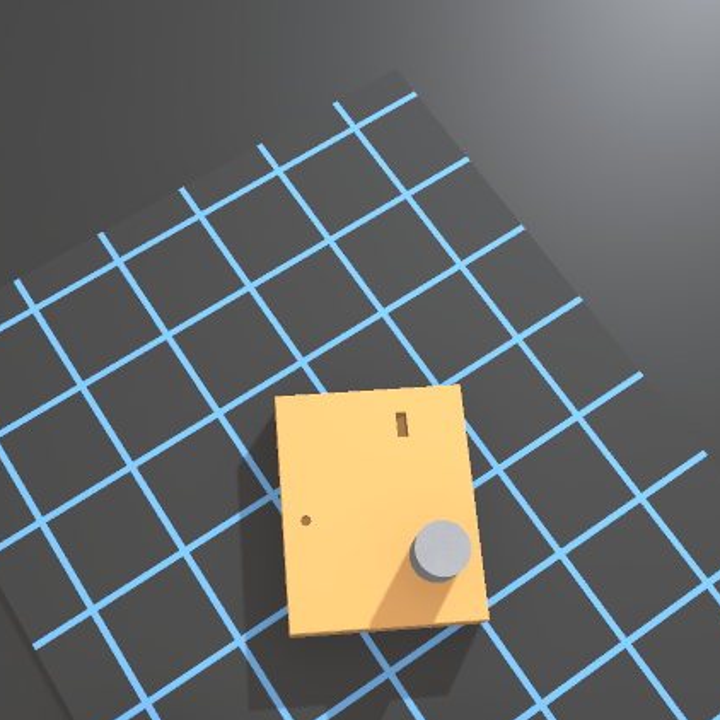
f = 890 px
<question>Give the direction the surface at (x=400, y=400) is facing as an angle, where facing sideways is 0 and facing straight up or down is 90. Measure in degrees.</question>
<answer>90</answer>
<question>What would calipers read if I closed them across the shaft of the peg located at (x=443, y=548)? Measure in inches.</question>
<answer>1</answer>
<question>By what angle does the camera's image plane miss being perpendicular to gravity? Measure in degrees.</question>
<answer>21</answer>
